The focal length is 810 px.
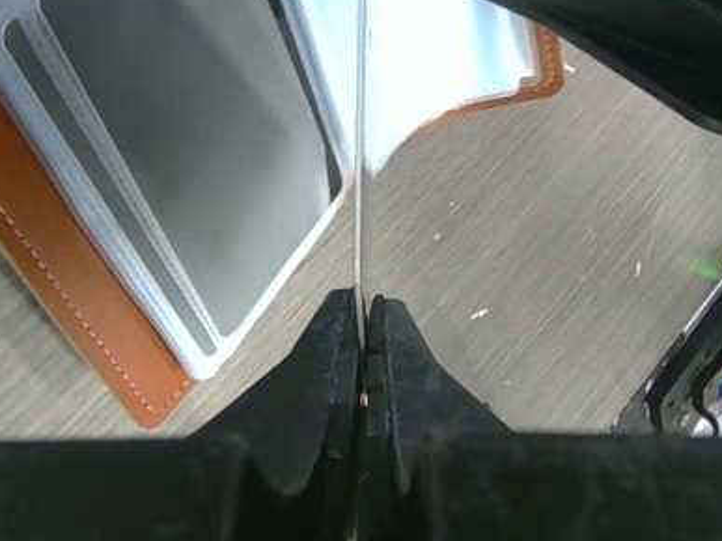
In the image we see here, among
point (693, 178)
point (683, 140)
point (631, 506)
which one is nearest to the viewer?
point (631, 506)

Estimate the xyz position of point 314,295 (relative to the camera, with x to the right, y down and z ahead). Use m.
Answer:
(-0.014, 0.007, 0.237)

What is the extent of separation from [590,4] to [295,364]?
0.414 feet

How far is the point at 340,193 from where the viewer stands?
0.715 feet

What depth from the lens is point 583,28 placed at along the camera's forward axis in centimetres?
18.9

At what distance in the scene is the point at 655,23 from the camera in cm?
17.7

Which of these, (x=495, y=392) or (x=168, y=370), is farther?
(x=495, y=392)

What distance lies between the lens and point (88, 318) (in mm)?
179

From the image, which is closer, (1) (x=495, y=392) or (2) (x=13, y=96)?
(2) (x=13, y=96)

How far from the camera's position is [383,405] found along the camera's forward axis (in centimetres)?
8.9

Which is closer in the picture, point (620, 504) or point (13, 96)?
point (620, 504)

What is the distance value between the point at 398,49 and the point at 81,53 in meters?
0.084

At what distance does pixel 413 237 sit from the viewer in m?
0.258

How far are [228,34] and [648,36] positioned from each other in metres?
0.096

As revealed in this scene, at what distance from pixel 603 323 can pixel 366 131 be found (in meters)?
0.214

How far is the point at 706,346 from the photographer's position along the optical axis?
47.5 centimetres

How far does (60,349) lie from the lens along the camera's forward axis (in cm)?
18.7

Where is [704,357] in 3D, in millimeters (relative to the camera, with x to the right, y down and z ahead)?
(204, 51, 480)

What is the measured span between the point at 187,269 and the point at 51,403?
44 mm

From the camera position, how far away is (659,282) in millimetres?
413

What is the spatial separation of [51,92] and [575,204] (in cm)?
22.2

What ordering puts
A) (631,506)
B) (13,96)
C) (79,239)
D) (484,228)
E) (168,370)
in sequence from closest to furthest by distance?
(631,506) < (13,96) < (79,239) < (168,370) < (484,228)

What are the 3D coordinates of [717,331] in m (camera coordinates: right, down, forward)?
(0.211, 0.035, 0.478)
